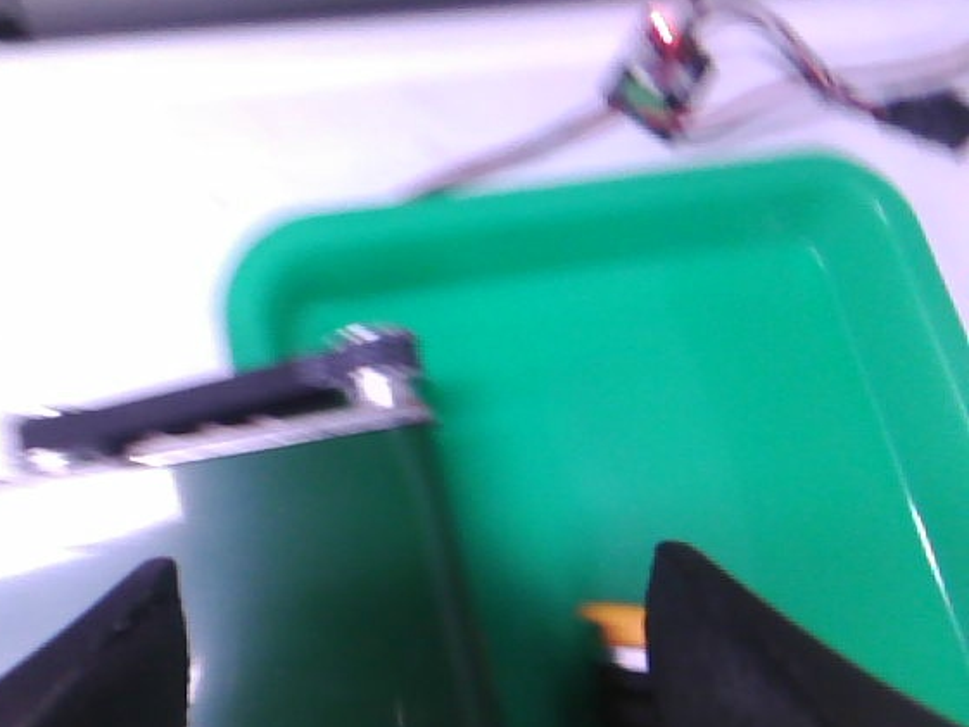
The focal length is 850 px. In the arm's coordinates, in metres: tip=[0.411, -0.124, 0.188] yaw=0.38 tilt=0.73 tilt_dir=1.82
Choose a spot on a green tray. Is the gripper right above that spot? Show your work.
Green tray: at (714, 360)
Going straight down, the gripper lands at: (382, 659)
Gap right in the picture ≈ 0.132 m
Gap up in the picture ≈ 0.113 m
Picture right, in the arm's axes = (cos(yaw), sin(yaw)) = (cos(0.38), sin(0.38)) = (0.929, 0.371)
Picture up, in the arm's axes = (-sin(yaw), cos(yaw)) = (-0.371, 0.929)
Move = gap right * picture right + gap up * picture up = 0.132 * (0.929, 0.371) + 0.113 * (-0.371, 0.929) = (0.081, 0.154) m
New position = tip + move = (0.411, -0.124) + (0.081, 0.154) = (0.492, 0.030) m
Distance to move = sqrt(0.081^2 + 0.154^2) = 0.174 m
Lined up (within 0.02 m)? 0.174 >= 0.02, so no
